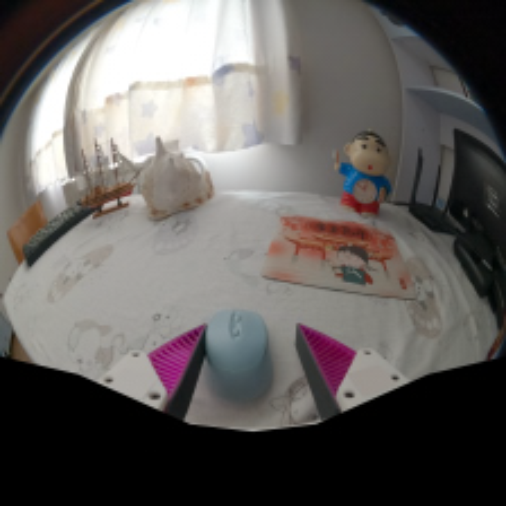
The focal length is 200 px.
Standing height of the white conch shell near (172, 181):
5 inches
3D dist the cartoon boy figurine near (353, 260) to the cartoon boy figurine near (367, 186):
9 inches
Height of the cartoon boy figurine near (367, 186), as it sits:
8 inches
